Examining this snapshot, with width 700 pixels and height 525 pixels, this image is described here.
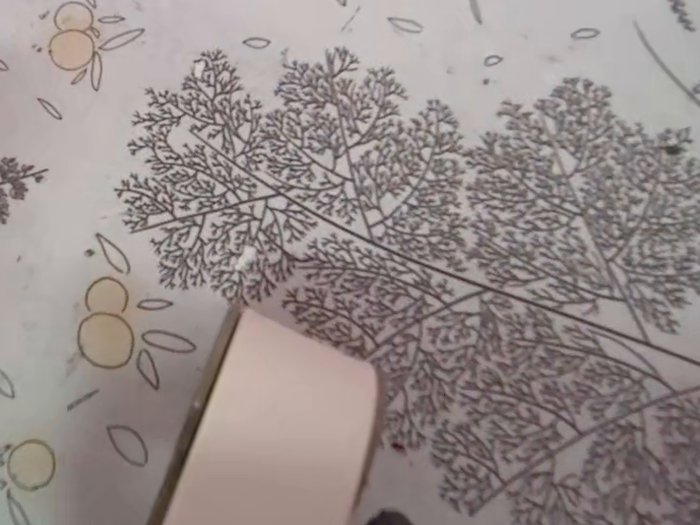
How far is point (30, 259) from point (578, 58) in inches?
4.82

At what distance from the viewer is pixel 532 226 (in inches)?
5.86

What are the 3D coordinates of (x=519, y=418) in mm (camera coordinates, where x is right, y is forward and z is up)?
(28, 139, -25)

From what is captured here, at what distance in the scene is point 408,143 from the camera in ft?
0.48

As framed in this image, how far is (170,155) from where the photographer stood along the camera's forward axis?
13.6cm

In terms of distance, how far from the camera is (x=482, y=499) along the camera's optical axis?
0.14 metres

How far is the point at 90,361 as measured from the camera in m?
0.12

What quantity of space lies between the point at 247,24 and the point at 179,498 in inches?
3.77

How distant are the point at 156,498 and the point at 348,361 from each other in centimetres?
4.3

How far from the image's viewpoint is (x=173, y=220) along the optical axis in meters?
0.13

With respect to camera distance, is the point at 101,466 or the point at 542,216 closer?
the point at 101,466

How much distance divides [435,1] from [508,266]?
5.7cm

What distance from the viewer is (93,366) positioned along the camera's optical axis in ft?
0.41

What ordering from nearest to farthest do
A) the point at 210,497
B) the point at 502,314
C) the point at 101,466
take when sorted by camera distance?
the point at 210,497
the point at 101,466
the point at 502,314

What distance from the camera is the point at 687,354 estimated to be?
0.15 metres

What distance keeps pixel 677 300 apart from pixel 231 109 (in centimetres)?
9.1

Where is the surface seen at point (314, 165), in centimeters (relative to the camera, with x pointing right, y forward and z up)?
(-0.8, 14.2, 1.9)

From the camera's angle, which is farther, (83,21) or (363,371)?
(83,21)

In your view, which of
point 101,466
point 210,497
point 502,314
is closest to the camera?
point 210,497

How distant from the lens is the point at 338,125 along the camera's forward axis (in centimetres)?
14.5

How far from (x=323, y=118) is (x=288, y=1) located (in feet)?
0.09

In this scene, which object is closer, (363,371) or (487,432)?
(363,371)

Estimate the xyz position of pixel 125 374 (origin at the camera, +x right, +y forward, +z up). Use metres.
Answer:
(-0.042, 0.125, -0.020)
